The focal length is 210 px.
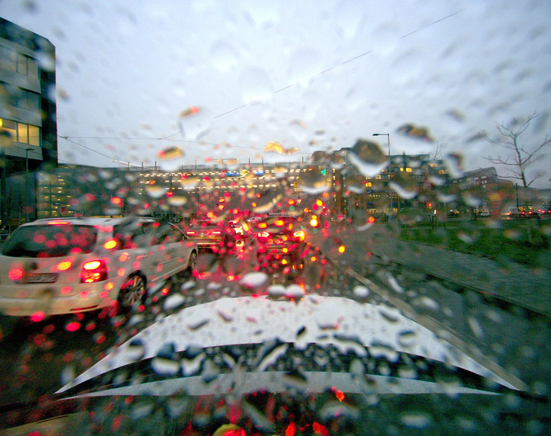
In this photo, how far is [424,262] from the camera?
639cm

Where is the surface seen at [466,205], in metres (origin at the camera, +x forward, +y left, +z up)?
(32.62, -29.68, 1.82)

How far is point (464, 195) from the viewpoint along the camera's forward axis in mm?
32479

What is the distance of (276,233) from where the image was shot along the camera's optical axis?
23.8 feet

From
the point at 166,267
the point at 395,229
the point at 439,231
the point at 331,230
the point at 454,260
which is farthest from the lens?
the point at 331,230

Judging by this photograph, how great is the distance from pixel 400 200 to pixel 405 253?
1061cm

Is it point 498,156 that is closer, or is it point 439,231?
point 498,156

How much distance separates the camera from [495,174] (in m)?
8.61

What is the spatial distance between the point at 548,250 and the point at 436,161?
12.0 metres

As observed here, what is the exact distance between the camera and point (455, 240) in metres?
10.2

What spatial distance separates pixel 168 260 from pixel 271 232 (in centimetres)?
342

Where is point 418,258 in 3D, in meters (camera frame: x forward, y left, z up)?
(6.85, -4.61, -1.37)

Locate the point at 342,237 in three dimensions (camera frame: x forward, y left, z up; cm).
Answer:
(1367, -419, -137)

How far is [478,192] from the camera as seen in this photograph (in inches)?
1223

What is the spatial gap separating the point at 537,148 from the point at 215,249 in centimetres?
1296

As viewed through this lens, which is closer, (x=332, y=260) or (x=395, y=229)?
(x=332, y=260)

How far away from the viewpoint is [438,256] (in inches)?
274

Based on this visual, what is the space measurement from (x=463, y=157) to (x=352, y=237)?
8714mm

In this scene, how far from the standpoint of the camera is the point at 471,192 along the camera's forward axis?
3185 cm

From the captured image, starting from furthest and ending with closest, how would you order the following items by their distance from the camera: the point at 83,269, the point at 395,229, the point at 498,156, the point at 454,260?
the point at 395,229, the point at 498,156, the point at 454,260, the point at 83,269

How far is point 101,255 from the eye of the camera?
3.15m

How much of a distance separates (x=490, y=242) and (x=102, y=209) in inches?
507

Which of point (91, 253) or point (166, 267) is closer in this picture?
point (91, 253)
